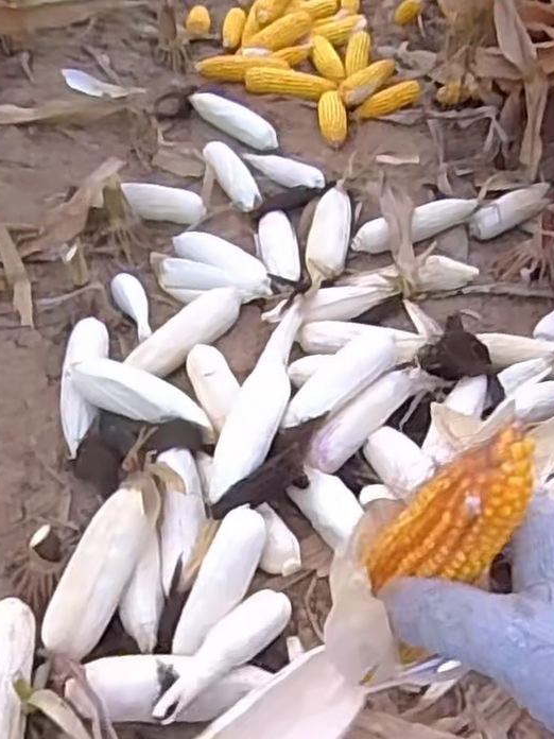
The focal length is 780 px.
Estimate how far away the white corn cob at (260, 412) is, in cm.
98.5
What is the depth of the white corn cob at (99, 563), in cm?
83.7
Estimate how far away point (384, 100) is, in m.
1.542
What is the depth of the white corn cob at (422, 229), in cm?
127.9
